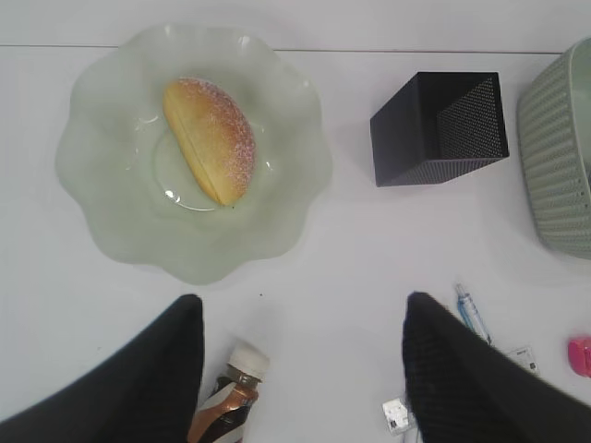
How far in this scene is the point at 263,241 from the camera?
38.7cm

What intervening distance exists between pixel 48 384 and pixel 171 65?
0.938 ft

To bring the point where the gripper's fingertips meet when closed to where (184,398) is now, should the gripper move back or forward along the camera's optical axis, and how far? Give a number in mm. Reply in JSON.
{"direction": "back", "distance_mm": 18}

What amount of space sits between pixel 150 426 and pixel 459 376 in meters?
0.057

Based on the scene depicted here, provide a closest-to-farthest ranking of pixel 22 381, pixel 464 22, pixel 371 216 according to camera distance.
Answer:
pixel 22 381 < pixel 371 216 < pixel 464 22

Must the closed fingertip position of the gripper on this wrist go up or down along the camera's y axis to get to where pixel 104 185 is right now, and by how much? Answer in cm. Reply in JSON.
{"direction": "up", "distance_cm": 4.9}

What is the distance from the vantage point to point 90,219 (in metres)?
0.353

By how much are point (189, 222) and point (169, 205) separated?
0.025 meters

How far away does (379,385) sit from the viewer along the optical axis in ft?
1.390

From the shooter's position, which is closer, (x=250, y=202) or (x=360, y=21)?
(x=250, y=202)

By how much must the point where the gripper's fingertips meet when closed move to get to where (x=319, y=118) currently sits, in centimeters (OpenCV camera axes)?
(1.8, -10.9, 27.7)

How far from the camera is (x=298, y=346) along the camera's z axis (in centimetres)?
41.6

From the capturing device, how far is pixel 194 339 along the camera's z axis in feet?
0.358

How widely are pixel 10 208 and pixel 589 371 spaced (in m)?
0.556

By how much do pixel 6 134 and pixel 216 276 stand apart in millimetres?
227

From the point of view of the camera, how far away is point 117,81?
38.3cm

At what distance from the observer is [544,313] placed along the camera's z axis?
46.7 cm

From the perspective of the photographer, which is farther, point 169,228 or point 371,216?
point 371,216

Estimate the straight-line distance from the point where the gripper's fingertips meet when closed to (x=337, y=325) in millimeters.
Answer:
317

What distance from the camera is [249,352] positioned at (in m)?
0.381

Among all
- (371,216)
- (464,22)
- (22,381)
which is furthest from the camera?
(464,22)

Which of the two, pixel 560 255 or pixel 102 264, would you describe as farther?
pixel 560 255

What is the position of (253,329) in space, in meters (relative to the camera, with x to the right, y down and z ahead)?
(-0.038, 0.111, 0.411)

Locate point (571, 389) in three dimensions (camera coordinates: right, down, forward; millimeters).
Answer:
(276, 183, 459)

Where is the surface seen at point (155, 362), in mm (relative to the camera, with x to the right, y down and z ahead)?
(-26, 29, 85)

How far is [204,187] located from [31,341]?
0.623 ft

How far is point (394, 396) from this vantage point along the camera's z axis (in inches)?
16.72
